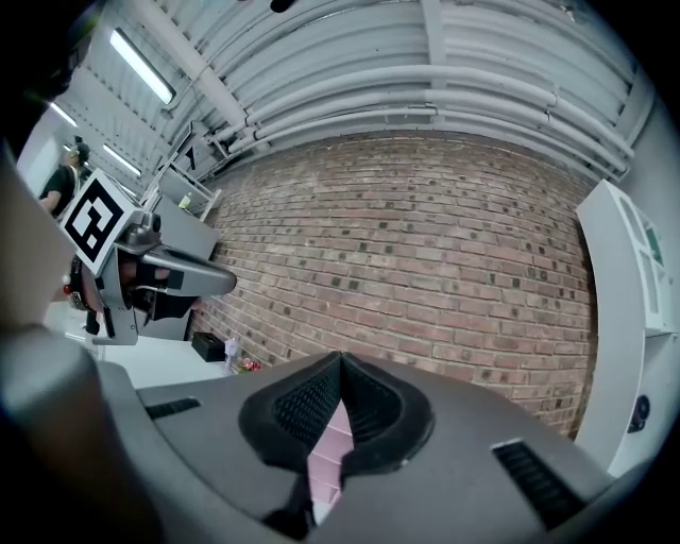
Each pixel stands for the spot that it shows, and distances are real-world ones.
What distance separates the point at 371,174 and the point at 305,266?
24.75 inches

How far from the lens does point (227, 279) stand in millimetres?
159

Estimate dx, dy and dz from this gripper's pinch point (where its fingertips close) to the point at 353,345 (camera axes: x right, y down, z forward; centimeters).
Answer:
(4.7, 21.9, 46.1)

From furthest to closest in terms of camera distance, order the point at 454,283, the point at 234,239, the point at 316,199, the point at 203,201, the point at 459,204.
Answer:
the point at 203,201
the point at 234,239
the point at 316,199
the point at 459,204
the point at 454,283

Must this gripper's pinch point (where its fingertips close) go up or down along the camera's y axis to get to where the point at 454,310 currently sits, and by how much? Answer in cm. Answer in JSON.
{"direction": "down", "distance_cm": 8.2}

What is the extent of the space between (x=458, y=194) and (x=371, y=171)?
487 millimetres

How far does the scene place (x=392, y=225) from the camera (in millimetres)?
678

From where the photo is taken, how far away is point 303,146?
3.934ft

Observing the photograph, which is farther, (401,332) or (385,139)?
(385,139)

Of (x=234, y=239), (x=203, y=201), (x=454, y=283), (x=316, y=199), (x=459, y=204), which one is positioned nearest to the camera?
(x=454, y=283)

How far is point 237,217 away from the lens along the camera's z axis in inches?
43.96

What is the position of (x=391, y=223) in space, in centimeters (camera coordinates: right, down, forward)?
(21.8, -22.0, 68.3)

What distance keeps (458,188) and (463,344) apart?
2.310ft

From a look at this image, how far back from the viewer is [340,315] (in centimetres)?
62.2

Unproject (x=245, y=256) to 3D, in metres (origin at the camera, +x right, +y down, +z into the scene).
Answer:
(-0.606, -0.102, 0.917)

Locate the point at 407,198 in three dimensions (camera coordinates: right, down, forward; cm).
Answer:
(31.1, -35.9, 70.1)

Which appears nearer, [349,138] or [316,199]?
[316,199]

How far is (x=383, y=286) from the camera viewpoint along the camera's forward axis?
1.989ft

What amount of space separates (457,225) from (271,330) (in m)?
0.953

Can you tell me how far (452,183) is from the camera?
25.74 inches

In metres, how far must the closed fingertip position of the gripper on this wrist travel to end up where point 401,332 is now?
0.503

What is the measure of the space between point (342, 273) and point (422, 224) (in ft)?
1.328

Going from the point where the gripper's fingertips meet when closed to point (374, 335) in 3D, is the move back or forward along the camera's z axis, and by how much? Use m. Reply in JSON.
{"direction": "forward", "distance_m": 0.452}

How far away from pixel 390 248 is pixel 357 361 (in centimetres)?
60.8

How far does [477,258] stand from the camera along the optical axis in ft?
1.710

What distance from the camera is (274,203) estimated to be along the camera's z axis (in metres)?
1.002
